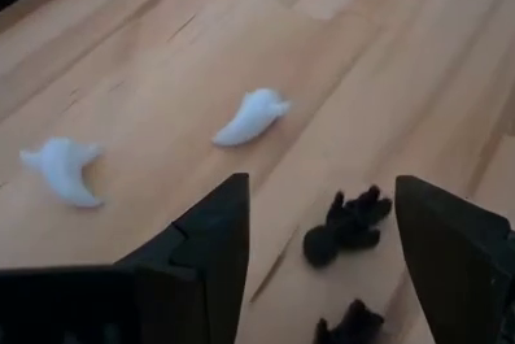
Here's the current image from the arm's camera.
The tiny white figurine near x=263, y=107 is the target. How far do I shift sideways and vertically to align?
left by 2.6 centimetres and up by 0.3 centimetres
how far ahead of the gripper tips is the tiny white figurine near x=263, y=107 along its axis
~6.7 centimetres
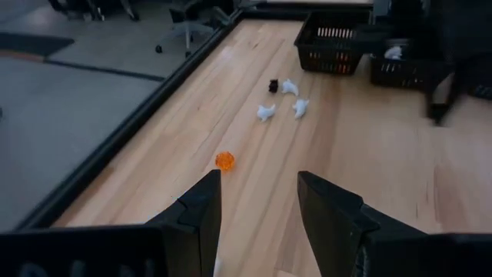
how far ahead of the gripper tips is the orange ball near x=224, y=158 along its axis
~18.4 centimetres
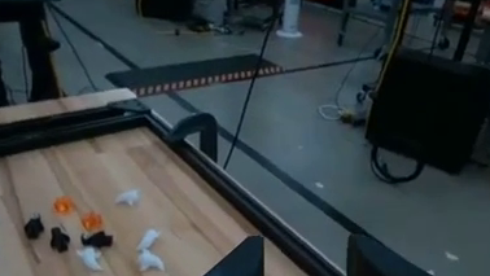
how far ahead of the gripper tips is the tiny white figurine near x=149, y=259 along its axis
~30.8 centimetres
